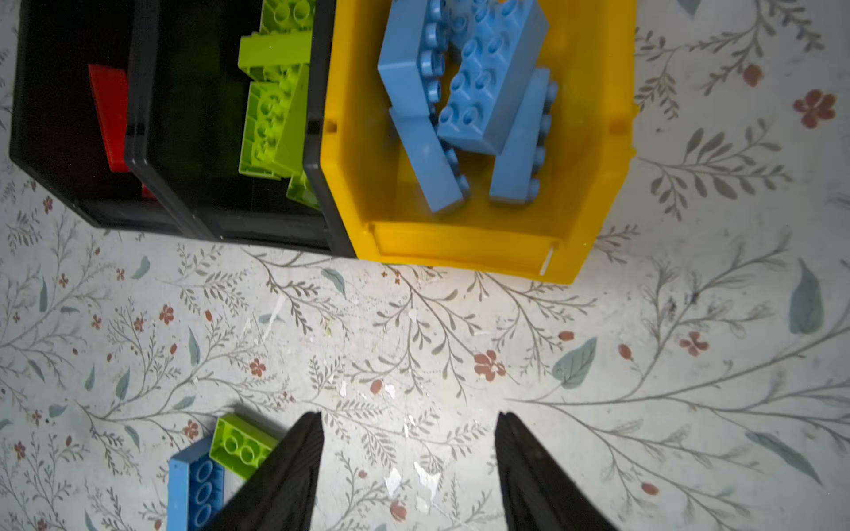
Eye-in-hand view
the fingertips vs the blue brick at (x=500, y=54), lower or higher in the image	lower
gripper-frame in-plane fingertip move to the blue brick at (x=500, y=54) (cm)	right by 4.0; up by 10.6
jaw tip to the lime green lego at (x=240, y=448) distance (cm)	20.6
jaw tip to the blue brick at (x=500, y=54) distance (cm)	15.4
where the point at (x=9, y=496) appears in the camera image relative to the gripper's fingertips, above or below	below
